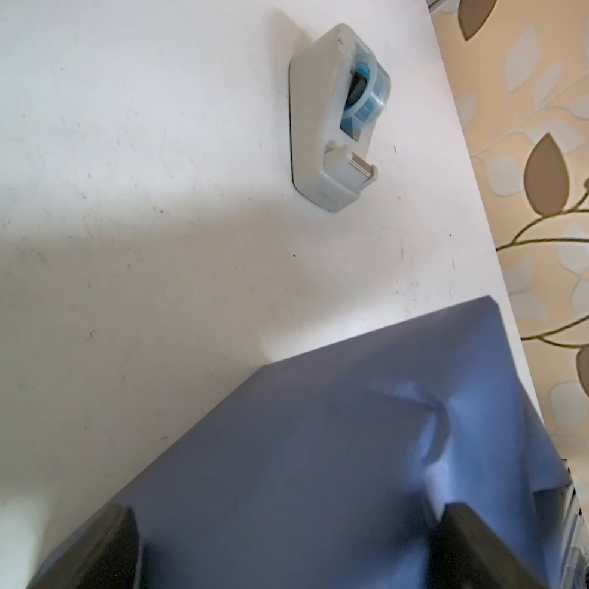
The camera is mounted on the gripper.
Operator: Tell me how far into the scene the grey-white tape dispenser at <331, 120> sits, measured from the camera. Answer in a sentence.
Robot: From where the picture was taken, the grey-white tape dispenser at <331, 120> is about 27.6 cm away.
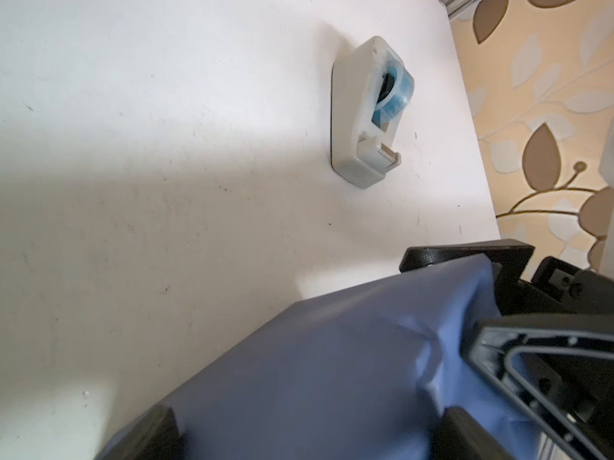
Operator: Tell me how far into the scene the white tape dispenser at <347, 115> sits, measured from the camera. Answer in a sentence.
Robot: From where the picture was taken, the white tape dispenser at <347, 115> is about 28.0 cm away.
